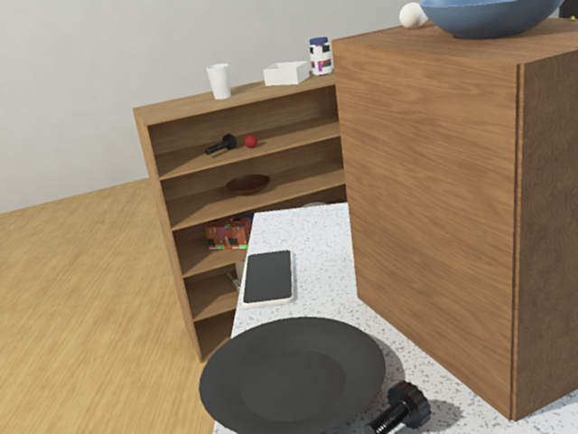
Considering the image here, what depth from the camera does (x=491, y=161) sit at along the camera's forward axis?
52.1cm

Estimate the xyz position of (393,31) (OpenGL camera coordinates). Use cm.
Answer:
(12.6, 22.4, -71.8)

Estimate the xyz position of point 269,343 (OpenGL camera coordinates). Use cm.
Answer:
(-2.5, -16.3, -76.8)

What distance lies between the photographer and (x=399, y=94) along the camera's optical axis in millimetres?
617

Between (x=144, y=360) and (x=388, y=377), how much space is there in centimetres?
141.6

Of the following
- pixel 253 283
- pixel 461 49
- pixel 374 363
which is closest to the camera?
pixel 461 49

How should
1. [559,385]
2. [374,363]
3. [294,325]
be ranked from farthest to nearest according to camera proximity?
1. [294,325]
2. [374,363]
3. [559,385]

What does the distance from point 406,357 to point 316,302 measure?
18.0cm

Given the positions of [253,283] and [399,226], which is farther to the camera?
[253,283]

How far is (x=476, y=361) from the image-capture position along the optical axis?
0.631 m

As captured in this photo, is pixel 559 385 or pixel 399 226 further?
pixel 399 226

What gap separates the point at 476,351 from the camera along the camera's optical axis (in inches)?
24.64

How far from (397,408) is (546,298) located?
0.595ft

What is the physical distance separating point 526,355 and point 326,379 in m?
0.230

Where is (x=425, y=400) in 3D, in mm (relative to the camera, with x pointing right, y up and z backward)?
(137, -185, -598)

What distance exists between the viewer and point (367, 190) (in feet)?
2.428

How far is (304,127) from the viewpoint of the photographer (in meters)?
1.916

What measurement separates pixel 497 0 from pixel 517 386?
1.343 ft

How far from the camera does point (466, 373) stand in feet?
2.152

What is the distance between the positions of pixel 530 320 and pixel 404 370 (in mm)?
185

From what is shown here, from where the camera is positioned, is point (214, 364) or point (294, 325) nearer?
point (214, 364)

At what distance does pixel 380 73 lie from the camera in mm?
638

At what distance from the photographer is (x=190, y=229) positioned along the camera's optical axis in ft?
6.494
